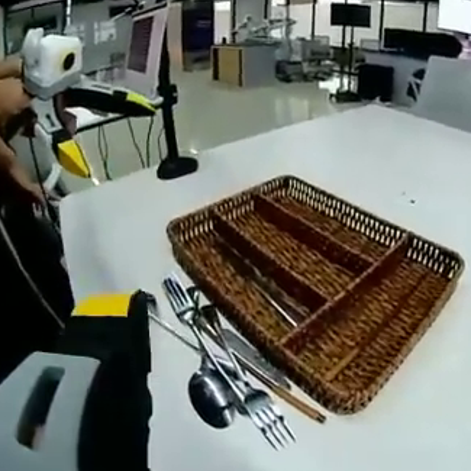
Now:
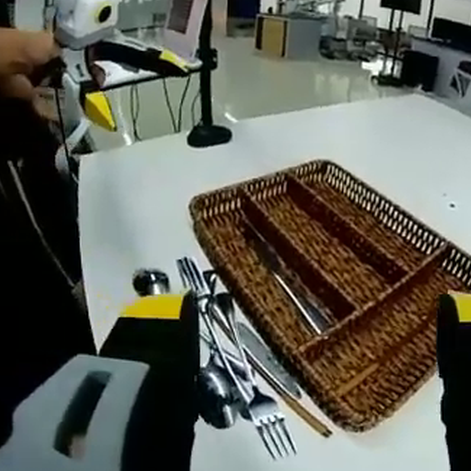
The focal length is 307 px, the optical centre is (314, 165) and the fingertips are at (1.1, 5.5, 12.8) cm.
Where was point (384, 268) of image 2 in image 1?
[352, 264]
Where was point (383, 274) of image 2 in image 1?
[351, 270]
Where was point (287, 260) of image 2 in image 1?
[262, 268]
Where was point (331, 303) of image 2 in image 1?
[307, 301]
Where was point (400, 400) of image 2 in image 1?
[384, 379]
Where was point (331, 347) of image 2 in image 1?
[312, 340]
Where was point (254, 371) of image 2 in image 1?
[244, 370]
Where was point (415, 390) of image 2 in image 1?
[396, 368]
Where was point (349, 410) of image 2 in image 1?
[337, 392]
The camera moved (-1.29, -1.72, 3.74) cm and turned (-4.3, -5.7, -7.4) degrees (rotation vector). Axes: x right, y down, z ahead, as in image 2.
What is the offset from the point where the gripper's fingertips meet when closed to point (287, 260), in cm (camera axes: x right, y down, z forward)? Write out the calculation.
Match in image 1: (262, 268)
Lens distortion: too large to triangulate
Estimated depth: about 37.1 cm
Right of the camera: about -3.4 cm
Down from the camera: about 11.9 cm
From the fingertips = (right, down, depth) - fingertips = (-3.4, 11.9, 37.1) - (1.1, 5.5, 12.8) = (-4.5, 6.4, 24.3) cm
Is that point where the fingertips would close? no
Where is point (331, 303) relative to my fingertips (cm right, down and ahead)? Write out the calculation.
Match in image 1: (307, 301)
Lens distortion: large, but it mostly cancels out here
Without the rotation = (307, 301) rotated by (4.3, 5.7, 7.4) degrees = (322, 274)
Shift in y = 274 - 303 = -29 px
Pixels from centre = 274 - 165 = 109 px
Depth = (focal length * move down - pixels from centre * move ahead) / shift = (307 * (-1.72) - 109 * 3.74) / (-29) = (-528.04 - 407.66) / (-29) = -935.7 / (-29) = 32.3 cm
Right of the camera: about 1.9 cm
Down from the camera: about 15.7 cm
From the fingertips = (right, down, depth) - fingertips = (1.9, 15.7, 32.3) - (1.1, 5.5, 12.8) = (0.8, 10.2, 19.5) cm
Is that point where the fingertips would close? no
